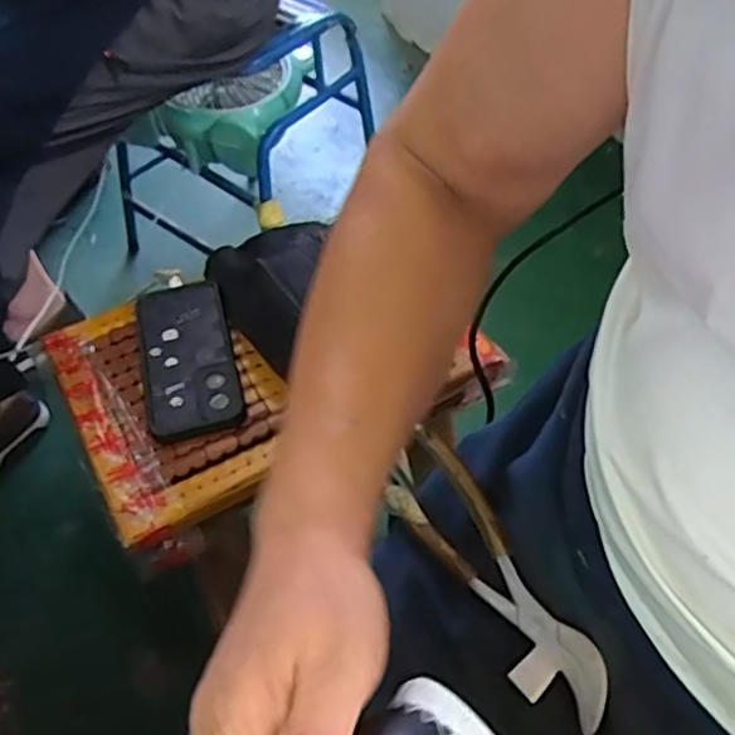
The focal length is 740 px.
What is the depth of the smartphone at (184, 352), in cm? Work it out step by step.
Edge pixels: (168, 288), (201, 435)
True size parallel to the image plane ~ 13.3 cm
Apparent size = sqrt((201 - 168)**2 + (435 - 288)**2) = 151 px
Depth = focal length * true size / apparent size = 740 * 13.3 / 151 = 65.2 cm
